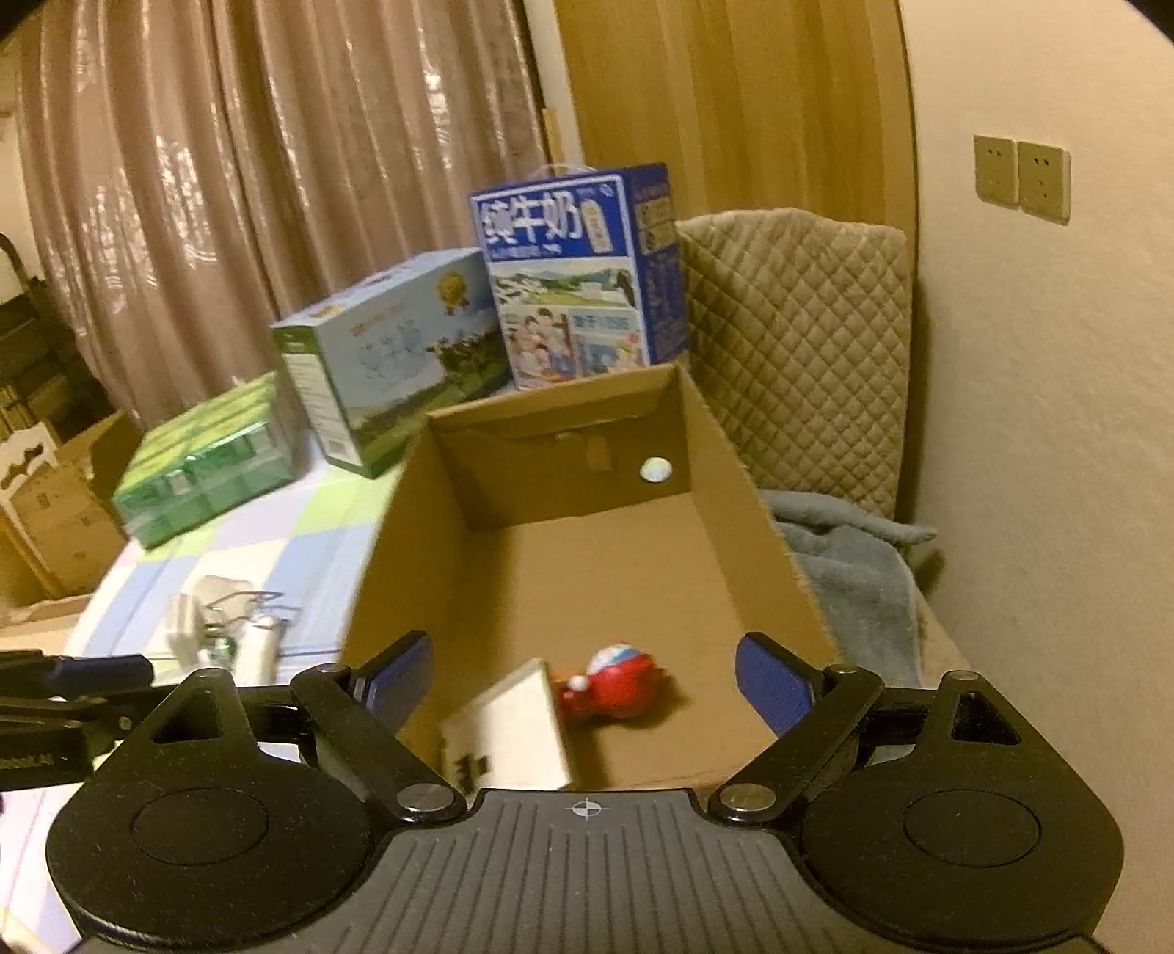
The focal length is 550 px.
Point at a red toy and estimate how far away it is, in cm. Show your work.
Pixel: (621, 684)
Edges: (559, 695), (664, 672)
Size in the image = √((664 - 559)² + (695 - 672)²) = 107 px
Real size ≈ 6.4 cm
Distance = focal length × real size / size in the image = 550 × 6.4 / 107 = 32.9 cm
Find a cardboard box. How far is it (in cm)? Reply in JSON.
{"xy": [580, 253], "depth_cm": 54.9}
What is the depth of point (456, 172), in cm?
122.2
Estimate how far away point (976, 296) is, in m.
0.577
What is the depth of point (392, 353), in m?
0.598
